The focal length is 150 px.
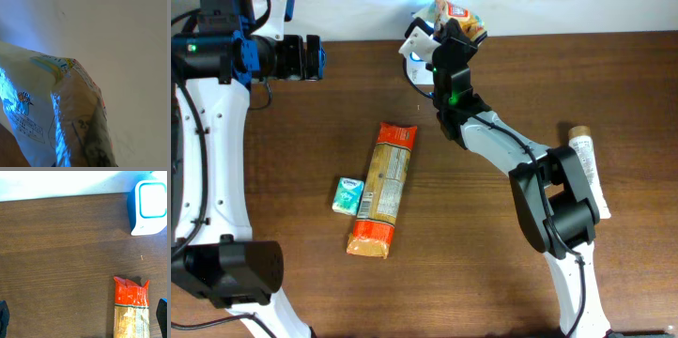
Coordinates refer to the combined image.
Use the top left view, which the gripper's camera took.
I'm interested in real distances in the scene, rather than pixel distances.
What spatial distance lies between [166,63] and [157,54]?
19 mm

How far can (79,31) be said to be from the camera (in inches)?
7.63

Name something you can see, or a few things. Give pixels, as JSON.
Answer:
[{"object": "bag", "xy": [56, 109]}]

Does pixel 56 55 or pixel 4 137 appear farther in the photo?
pixel 4 137

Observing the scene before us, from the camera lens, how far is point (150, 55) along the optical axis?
20.6cm

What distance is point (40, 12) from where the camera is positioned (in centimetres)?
18.4

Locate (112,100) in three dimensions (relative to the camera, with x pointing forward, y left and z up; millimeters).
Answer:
(248, -47, -29)

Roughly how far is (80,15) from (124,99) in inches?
5.68

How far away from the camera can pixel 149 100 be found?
24.4 cm

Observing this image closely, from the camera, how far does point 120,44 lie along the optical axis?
20.0 centimetres

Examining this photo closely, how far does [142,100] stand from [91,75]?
0.095 meters

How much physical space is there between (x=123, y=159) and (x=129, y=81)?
198 mm

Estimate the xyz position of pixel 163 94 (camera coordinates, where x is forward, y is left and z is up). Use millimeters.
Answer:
(238, -128, -18)

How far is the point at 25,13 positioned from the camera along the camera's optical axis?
0.608 ft

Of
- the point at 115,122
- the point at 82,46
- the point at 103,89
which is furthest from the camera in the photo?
the point at 115,122

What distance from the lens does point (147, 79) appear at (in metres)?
0.225

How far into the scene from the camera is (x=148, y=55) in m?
0.206

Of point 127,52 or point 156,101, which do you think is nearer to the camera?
point 127,52
